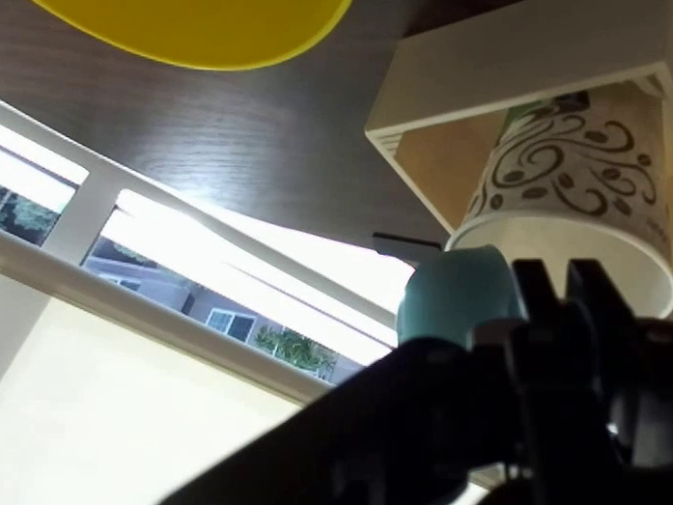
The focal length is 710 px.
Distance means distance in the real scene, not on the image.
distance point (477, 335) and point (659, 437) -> It's about 4.1 cm.
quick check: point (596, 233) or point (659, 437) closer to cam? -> Point (659, 437) is closer to the camera.
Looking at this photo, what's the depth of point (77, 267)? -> It's 82.8 cm away.
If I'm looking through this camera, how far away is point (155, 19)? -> 31.0 cm, roughly.
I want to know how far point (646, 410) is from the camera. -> Somewhere near 10.9 cm.
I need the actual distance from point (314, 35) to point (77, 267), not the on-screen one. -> About 63.4 cm apart.
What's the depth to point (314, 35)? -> I'd estimate 26.6 cm.
